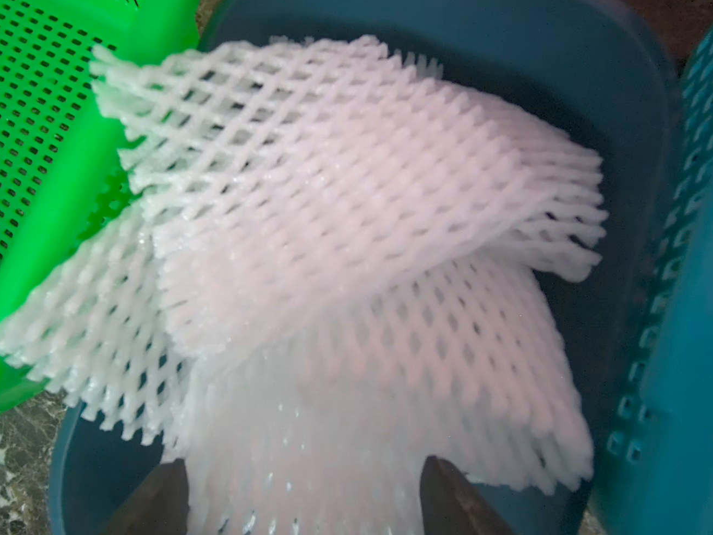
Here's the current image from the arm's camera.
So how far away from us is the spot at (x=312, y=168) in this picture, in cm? 9.7
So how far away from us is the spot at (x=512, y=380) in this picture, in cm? 9.9
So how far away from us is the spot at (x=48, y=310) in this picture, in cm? 7.7
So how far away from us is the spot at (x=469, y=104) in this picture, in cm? 11.3
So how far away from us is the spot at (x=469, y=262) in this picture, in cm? 11.0
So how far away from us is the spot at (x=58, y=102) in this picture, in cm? 19.2
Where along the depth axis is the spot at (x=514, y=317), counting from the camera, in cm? 10.8
